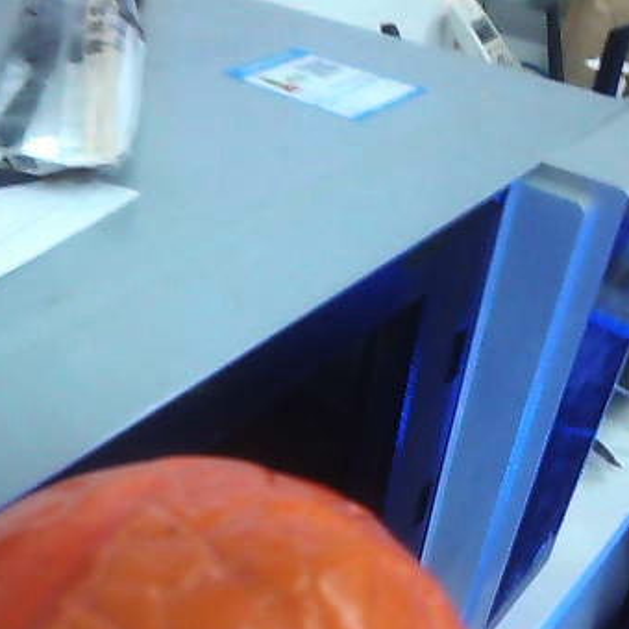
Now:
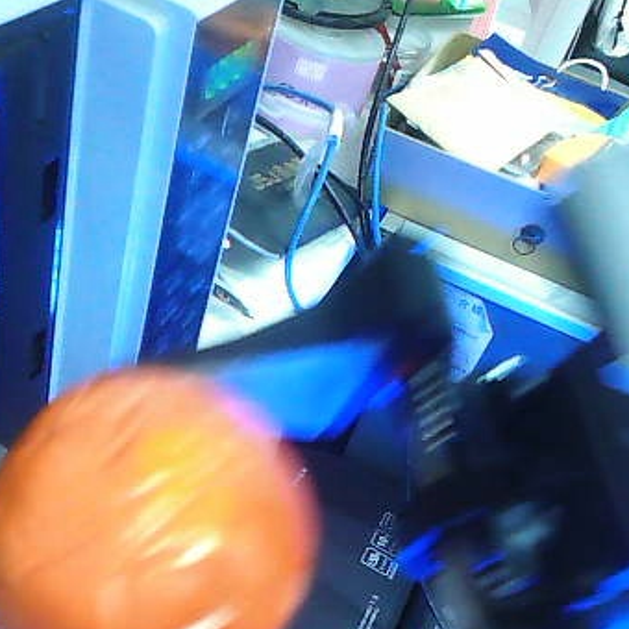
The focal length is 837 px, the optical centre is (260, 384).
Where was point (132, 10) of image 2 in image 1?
[561, 192]
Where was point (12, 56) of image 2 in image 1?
[452, 245]
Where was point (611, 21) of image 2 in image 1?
out of view
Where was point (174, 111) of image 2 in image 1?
[594, 280]
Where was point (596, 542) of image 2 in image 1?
out of view
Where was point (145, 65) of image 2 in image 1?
[568, 241]
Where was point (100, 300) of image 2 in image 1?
[492, 456]
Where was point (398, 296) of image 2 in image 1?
out of view
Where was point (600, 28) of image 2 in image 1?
out of view
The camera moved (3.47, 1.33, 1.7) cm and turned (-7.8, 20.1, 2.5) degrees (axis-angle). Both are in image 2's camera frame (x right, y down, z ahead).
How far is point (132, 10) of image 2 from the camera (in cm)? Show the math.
Same point in image 1: (561, 192)
Lens distortion: small
With the camera's turn undone = (561, 192) rotated by (7.8, -20.1, -2.5) degrees = (250, 75)
Parallax in x = 250 - 132 = 118 px
Pixels from centre = 250 - 260 = -10 px
Depth = (focal length * move right - pixels from centre * move ahead) / parallax = (837 * 3.47 - (-10) * 1.7) / 118 = (2904.39 - (-17)) / 118 = 2921.39 / 118 = 24.8 cm
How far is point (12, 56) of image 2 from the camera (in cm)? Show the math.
Same point in image 1: (452, 245)
Lens distortion: small
With the camera's turn undone = (452, 245) rotated by (7.8, -20.1, -2.5) degrees = (147, 125)
Parallax in x = 147 - 12 = 135 px
Pixels from centre = 147 - 260 = -113 px
Depth = (focal length * move right - pixels from centre * move ahead) / parallax = (837 * 3.47 - (-113) * 1.7) / 135 = (2904.39 - (-192.1)) / 135 = 3096.49 / 135 = 22.9 cm
